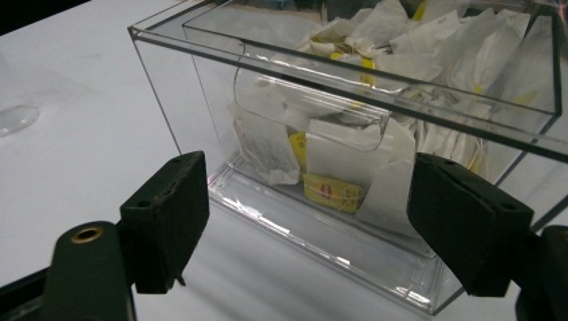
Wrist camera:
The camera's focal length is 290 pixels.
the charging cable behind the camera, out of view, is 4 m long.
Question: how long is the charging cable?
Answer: 4 m

Question: Check whether the distance from the camera to the spot at pixel <272, 256> is below 10 inches. Answer yes or no.
Answer: Yes

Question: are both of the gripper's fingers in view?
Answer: yes, both are

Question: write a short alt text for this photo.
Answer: a black two-fingered gripper reaches toward a clear box filled with white paper packets that have yellow bits.

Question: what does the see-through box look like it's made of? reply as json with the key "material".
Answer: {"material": "clear plastic"}

Question: Assess if the spot at pixel <123, 83> is at a larger distance from the camera than the spot at pixel <401, 210>. Answer yes or no.
Answer: Yes

Question: How far does the camera sit from the spot at pixel <59, 229> (inches)? Digits only.
Answer: 7.3

Question: At what distance from the camera does the point seen at <15, 113> appear (inches)? Digits only.
Answer: 10.7

